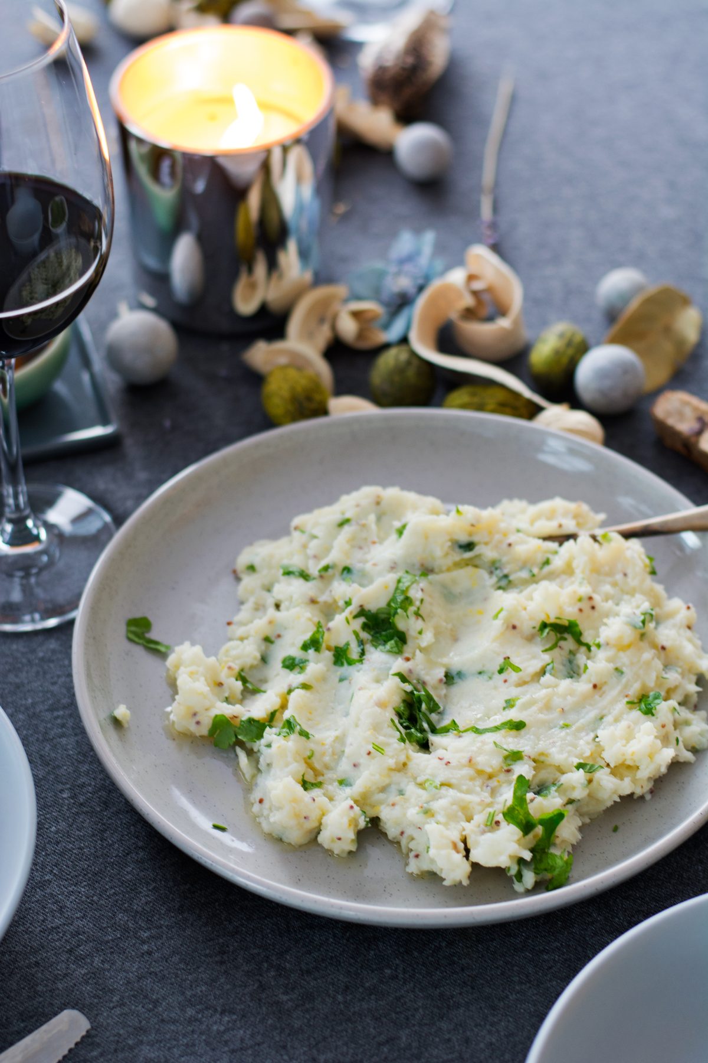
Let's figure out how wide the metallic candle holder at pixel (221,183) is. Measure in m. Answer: Something like 0.073 meters.
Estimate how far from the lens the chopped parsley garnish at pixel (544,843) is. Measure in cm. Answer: Somewhere near 42.9 centimeters.
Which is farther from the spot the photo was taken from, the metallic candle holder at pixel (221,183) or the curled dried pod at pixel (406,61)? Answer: The curled dried pod is the more distant one.
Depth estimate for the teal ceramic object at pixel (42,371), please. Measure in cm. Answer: That's 55.8 centimeters.
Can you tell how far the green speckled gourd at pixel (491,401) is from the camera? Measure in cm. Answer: It's 56.6 centimeters away.
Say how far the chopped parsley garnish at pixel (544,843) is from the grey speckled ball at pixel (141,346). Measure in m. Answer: About 0.246 meters apart.
